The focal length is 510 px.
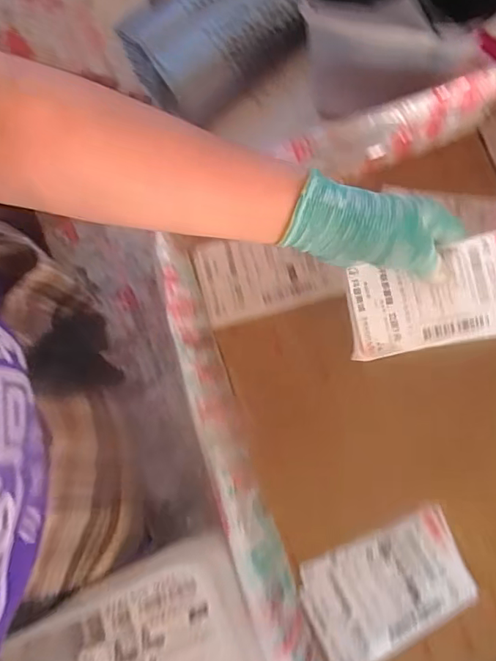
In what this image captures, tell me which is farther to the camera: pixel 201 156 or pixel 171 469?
pixel 171 469

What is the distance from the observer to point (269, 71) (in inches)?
20.81

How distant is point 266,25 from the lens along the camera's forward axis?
510mm

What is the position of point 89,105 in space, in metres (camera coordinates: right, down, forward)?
(-0.090, -0.134, 0.306)

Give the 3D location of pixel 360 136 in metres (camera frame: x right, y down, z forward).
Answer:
(0.098, -0.171, 0.418)

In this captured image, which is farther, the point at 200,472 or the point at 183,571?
the point at 200,472

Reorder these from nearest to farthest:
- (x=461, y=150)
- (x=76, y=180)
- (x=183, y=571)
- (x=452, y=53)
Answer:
(x=76, y=180) → (x=452, y=53) → (x=183, y=571) → (x=461, y=150)

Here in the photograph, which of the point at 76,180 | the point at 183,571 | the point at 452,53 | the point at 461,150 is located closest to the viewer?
the point at 76,180

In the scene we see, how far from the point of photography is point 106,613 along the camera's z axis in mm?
450

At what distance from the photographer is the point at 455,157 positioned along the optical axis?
499mm

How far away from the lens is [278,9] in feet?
1.66

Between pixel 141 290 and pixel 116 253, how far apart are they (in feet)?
0.16

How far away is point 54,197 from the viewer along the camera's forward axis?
0.32m

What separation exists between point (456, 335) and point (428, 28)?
0.24 m

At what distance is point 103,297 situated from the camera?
0.55 m

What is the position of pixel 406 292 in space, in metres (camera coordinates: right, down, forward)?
(0.129, -0.032, 0.394)

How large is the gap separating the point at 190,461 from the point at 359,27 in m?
0.41

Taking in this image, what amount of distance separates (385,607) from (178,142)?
1.319ft

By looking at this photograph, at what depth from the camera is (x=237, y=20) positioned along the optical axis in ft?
1.68

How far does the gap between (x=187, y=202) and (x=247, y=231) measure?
4.4 centimetres

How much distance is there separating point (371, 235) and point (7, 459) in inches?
9.16

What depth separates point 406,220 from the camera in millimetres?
332

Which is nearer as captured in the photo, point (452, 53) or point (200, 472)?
point (452, 53)
